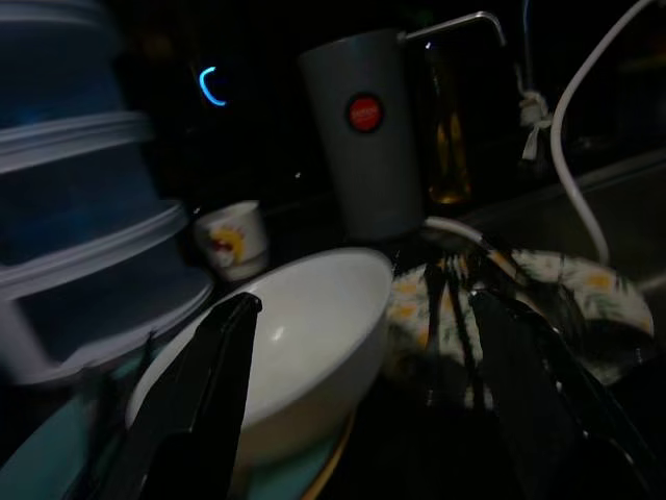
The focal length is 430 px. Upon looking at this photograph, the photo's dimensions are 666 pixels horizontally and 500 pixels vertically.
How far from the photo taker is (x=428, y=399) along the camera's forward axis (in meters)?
0.248

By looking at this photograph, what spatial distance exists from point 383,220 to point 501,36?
0.236 meters

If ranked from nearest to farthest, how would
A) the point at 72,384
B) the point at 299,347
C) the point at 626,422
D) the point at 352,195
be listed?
the point at 626,422
the point at 299,347
the point at 72,384
the point at 352,195

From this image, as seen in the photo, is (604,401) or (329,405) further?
(329,405)

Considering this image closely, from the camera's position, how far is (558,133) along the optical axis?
486 millimetres

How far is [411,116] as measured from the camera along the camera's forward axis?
0.506 metres

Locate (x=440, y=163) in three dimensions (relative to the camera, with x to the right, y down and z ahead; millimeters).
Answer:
(146, -120, 593)

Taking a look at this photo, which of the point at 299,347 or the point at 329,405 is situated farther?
the point at 299,347

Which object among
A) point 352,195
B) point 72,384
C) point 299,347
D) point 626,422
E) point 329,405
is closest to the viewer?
point 626,422

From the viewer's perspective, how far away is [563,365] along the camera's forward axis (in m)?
0.074

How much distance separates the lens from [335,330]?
29.0 cm

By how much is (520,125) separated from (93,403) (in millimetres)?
645

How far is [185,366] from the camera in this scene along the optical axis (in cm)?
7.6

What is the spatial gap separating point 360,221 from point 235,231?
154 millimetres

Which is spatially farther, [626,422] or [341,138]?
[341,138]

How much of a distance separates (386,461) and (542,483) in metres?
0.163

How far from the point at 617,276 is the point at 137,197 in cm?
48.6

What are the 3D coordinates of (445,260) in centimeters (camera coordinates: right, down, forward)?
(10.4, 1.1, 40.3)

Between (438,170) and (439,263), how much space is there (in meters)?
0.236

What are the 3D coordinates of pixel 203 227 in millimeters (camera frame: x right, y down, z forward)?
(-158, -25, 508)

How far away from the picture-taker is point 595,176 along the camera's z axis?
0.601 meters

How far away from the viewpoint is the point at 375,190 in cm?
51.3

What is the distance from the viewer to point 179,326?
16.35 inches
